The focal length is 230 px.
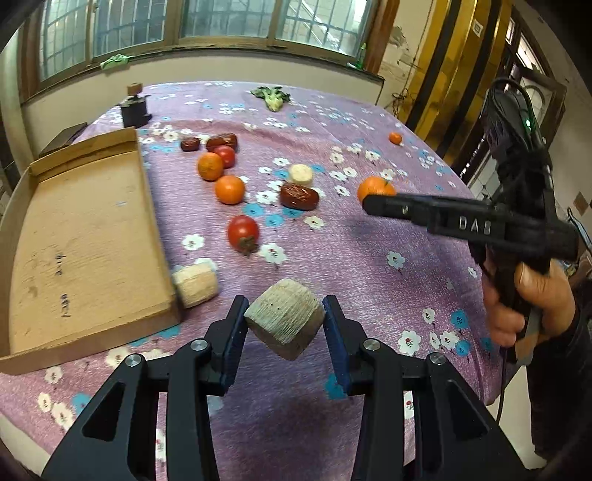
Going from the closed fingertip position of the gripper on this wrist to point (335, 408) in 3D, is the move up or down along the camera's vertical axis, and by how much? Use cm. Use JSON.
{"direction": "down", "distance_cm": 7.7}

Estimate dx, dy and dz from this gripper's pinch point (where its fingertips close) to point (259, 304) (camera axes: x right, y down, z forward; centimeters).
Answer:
(-1.1, -0.6, -2.8)

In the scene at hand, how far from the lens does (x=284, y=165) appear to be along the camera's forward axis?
0.302 m

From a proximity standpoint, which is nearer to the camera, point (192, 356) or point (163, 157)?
point (192, 356)

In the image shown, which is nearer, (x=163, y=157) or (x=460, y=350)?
(x=460, y=350)

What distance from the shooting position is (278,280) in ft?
0.619

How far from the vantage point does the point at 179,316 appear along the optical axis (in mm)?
139

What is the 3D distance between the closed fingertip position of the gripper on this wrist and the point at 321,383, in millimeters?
68

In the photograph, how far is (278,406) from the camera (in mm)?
119

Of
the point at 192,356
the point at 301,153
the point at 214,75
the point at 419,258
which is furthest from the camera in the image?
the point at 214,75

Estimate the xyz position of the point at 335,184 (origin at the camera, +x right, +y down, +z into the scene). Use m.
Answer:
(0.068, -0.078, 0.295)

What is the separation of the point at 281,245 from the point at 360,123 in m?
0.491

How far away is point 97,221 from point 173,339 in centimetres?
15.5

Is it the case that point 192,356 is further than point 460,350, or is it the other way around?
point 460,350

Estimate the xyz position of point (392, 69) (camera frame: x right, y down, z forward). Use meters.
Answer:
(0.726, -1.173, 1.077)

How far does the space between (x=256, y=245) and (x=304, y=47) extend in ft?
4.868

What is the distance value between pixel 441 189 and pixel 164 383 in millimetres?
508

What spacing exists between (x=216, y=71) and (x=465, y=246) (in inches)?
55.88

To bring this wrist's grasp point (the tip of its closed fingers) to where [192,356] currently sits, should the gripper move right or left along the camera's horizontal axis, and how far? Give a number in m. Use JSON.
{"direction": "left", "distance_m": 0.033}

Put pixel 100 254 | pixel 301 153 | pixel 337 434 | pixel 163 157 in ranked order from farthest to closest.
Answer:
pixel 301 153, pixel 163 157, pixel 100 254, pixel 337 434

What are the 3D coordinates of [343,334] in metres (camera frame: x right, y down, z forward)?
(0.023, 0.037, 0.084)

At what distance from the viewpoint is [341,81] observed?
1160 mm

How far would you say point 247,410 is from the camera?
0.373ft

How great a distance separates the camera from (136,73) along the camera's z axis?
2.820 ft

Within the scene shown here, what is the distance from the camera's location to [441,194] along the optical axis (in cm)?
36.2

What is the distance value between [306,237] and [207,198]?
115 mm

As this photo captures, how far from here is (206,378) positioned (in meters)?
0.065
